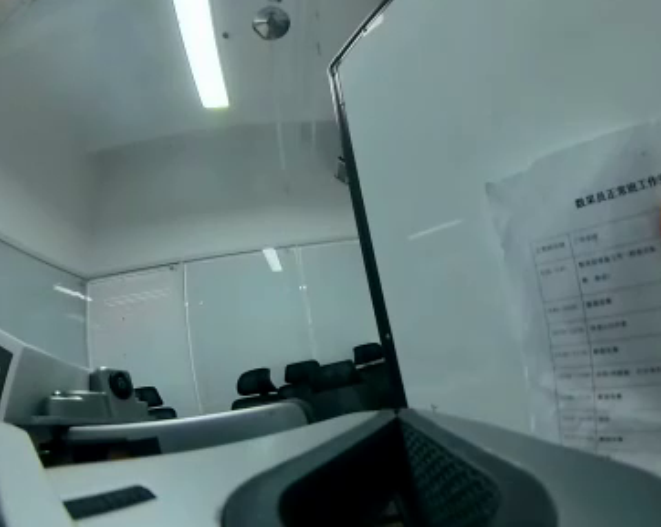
> Tell me which of point 287,50 and point 506,272 is more distant from the lens.
point 287,50
> point 400,256 vs point 650,272, which is further away
point 400,256
> Along the viewing direction, how far away is point 210,174, in cm?
approx. 297.1 cm
> Give me the depth of point 417,75. [cm]
approx. 26.4 cm
